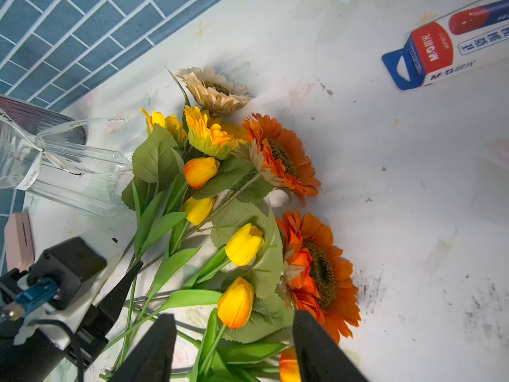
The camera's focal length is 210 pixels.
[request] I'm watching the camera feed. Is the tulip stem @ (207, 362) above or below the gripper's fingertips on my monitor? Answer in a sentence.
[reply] The tulip stem @ (207, 362) appears below the gripper's fingertips in the photo.
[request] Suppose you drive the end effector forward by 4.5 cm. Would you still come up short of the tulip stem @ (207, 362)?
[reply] yes
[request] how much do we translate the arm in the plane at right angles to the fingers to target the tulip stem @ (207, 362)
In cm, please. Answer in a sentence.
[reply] Getting the TCP in line with the tulip stem @ (207, 362) takes 3 cm to the left and 17 cm down.
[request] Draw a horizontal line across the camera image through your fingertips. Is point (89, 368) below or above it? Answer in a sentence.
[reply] In the camera image, point (89, 368) is below the fingertips.
